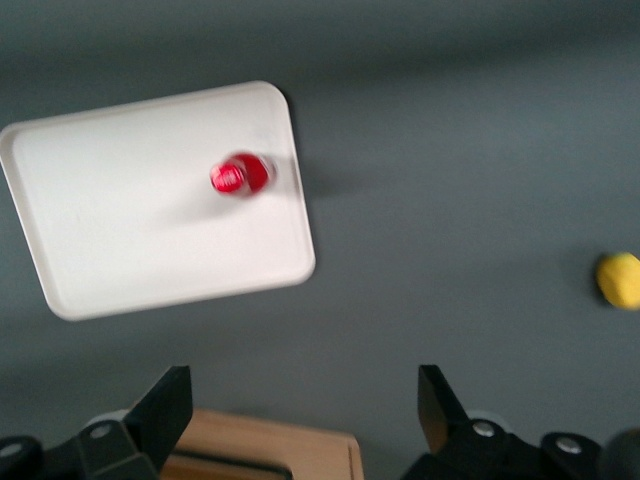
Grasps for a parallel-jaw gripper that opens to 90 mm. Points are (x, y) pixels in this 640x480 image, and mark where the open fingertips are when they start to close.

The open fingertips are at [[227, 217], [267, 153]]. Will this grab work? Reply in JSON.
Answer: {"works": true}

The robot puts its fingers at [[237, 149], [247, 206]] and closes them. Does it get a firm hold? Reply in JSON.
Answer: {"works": true}

